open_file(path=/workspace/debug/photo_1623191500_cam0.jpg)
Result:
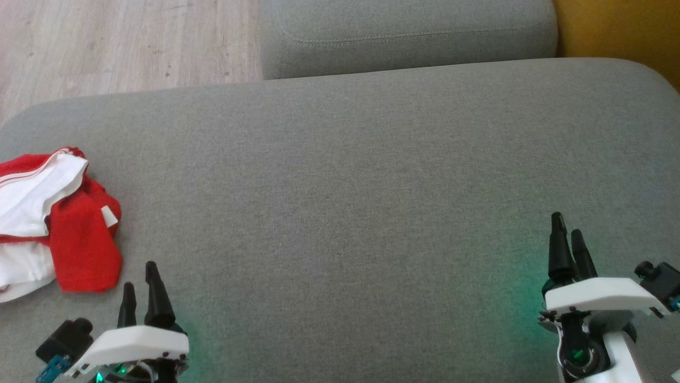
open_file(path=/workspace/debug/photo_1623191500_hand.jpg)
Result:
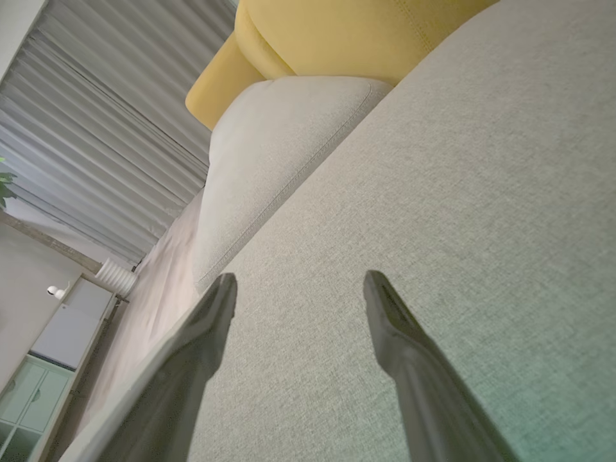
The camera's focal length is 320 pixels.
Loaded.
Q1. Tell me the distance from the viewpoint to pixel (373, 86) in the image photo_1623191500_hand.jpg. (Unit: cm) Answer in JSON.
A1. {"estimate_cm": 60}

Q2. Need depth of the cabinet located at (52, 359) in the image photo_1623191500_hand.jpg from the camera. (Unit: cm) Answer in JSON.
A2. {"estimate_cm": 196}

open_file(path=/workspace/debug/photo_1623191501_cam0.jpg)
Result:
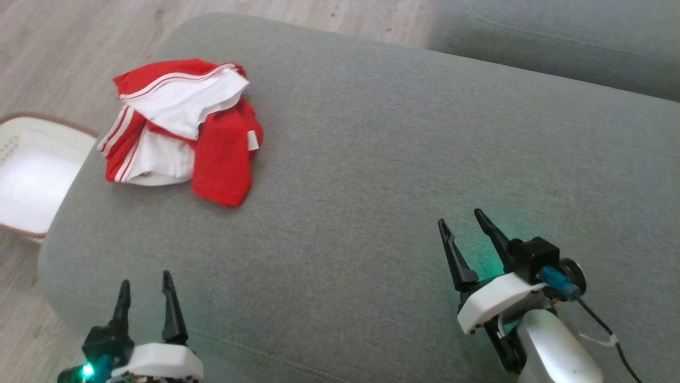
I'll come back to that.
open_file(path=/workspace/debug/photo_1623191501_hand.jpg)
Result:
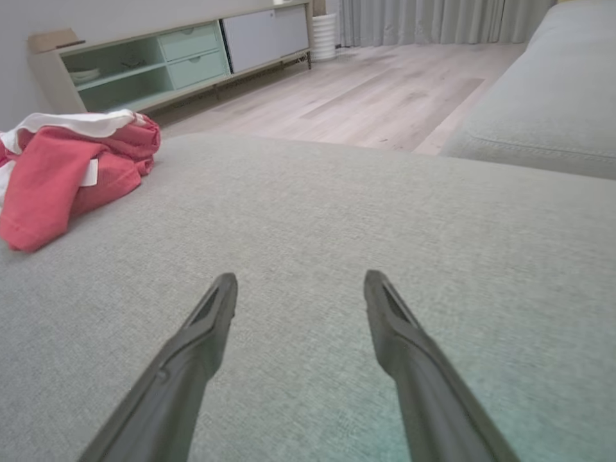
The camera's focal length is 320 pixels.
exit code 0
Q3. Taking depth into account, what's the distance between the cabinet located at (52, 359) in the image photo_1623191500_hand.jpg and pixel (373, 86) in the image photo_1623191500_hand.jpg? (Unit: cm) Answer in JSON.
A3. {"estimate_cm": 255}

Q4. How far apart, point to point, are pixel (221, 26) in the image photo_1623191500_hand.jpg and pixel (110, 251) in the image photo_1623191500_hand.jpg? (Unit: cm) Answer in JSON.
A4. {"estimate_cm": 277}

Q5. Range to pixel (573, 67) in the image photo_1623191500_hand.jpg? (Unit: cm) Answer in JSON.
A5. {"estimate_cm": 20}

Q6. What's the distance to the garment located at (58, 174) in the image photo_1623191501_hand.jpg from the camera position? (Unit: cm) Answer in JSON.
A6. {"estimate_cm": 28}

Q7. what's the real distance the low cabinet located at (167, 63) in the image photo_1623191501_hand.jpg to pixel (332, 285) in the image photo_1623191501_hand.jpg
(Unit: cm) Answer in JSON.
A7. {"estimate_cm": 212}

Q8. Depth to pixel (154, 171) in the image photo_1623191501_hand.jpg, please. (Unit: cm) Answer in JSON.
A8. {"estimate_cm": 38}

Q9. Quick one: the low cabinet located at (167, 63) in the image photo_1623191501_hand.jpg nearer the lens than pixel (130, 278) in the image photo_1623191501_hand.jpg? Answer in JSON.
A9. {"estimate": false}

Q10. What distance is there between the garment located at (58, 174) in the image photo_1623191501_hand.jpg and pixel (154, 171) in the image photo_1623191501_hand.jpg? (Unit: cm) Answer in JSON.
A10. {"estimate_cm": 11}

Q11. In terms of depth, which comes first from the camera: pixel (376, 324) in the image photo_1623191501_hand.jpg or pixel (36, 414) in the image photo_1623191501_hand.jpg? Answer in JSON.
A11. {"estimate": "pixel (376, 324) in the image photo_1623191501_hand.jpg"}

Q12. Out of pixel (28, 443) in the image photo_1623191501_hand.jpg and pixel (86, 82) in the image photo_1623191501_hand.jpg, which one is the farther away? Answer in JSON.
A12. {"estimate": "pixel (86, 82) in the image photo_1623191501_hand.jpg"}

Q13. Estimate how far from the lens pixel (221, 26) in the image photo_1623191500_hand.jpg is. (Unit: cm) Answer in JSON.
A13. {"estimate_cm": 318}

